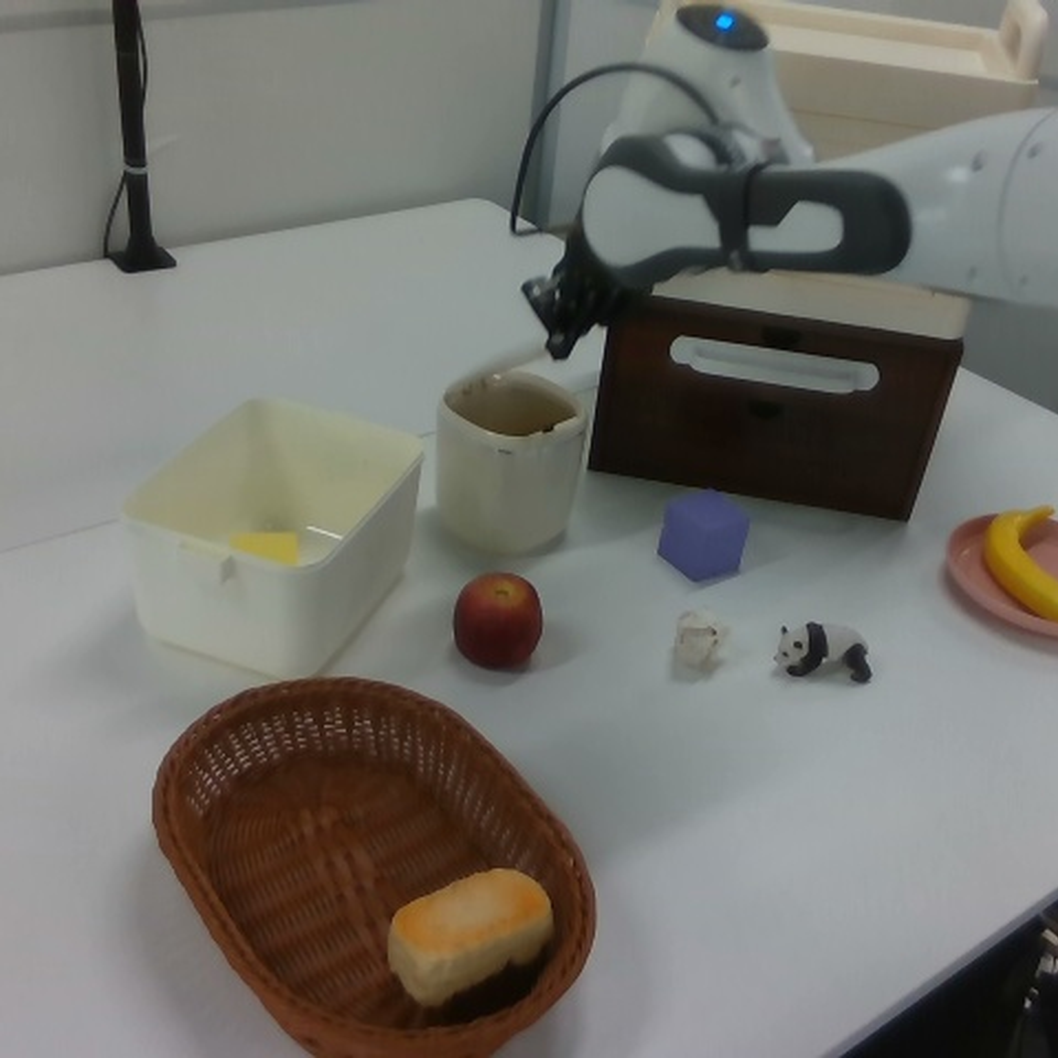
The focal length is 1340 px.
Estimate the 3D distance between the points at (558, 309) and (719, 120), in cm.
27.0
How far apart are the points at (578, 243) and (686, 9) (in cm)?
21.0
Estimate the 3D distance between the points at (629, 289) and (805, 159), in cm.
26.6
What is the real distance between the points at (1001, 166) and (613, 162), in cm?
26.2
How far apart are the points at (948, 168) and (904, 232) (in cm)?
4.1
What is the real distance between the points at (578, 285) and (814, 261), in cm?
34.5
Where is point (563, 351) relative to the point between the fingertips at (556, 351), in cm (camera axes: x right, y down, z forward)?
0.5, 0.2, -1.6
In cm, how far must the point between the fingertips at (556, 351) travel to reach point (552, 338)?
2.5
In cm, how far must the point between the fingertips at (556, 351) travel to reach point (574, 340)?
2.9
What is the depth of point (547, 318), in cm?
115.0
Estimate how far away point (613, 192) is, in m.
0.895
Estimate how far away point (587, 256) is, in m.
1.092
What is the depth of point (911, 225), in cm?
76.8
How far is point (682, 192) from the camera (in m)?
0.862
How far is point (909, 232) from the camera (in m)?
0.770
